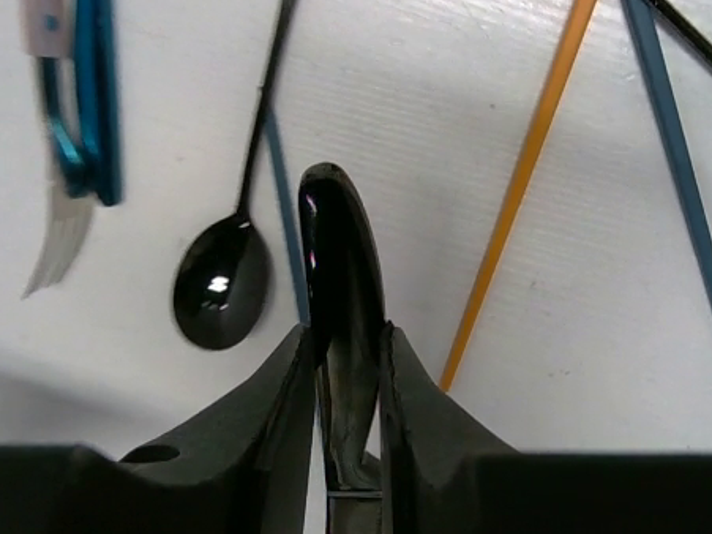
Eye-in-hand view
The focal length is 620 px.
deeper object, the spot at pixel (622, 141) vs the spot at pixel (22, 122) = spot at pixel (22, 122)
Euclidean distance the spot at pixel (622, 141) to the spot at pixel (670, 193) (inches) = 1.0
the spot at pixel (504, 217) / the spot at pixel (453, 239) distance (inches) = 0.8
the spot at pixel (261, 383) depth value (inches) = 4.2
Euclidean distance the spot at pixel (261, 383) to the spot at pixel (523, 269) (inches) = 6.2
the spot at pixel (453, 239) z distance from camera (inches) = 9.5
